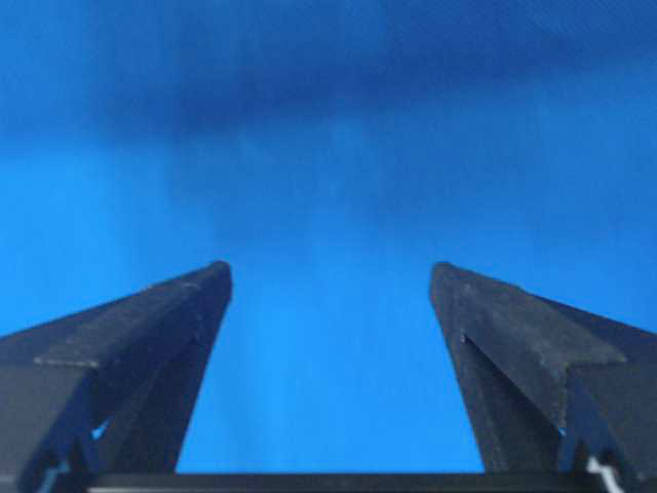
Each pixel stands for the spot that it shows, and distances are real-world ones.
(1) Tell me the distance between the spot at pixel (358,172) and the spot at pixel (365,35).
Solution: ~3.9cm
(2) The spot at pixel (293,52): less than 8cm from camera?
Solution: no
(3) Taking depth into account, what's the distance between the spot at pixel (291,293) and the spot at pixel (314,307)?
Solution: ~0.9cm
